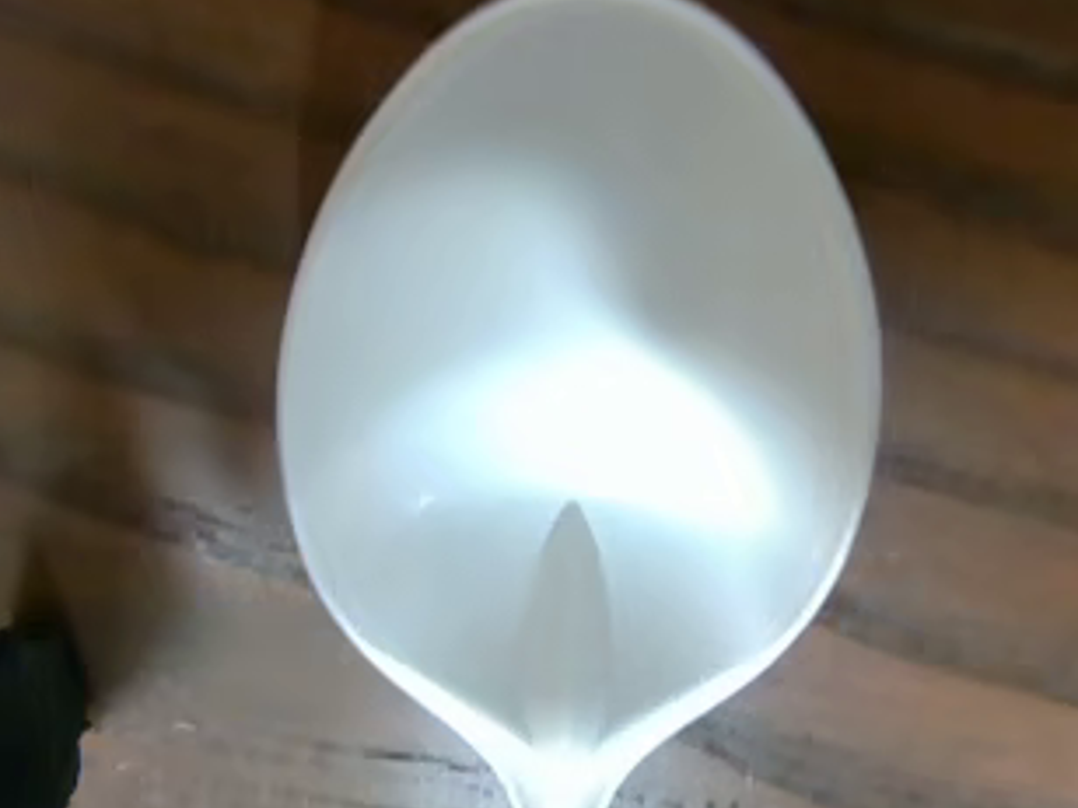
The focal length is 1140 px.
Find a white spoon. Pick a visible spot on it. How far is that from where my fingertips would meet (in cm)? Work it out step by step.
Where the fingertips would meet: pixel (586, 691), depth ≈ 9.5 cm
White spoon: pixel (575, 372), depth ≈ 7.9 cm
Forward = object depth - fingertip depth = 7.9 - 9.5 = -1.6 cm
Right of the fingertips ≈ -0.1 cm
Down from the fingertips ≈ -2.8 cm
Straight-line distance = sqrt(forward^2 + right^2 + down^2) = sqrt((-1.6)^2 + (-0.1)^2 + (-2.8)^2) = 3.2 cm
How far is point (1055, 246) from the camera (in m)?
0.08
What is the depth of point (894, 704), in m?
0.10
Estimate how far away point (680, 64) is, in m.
0.07
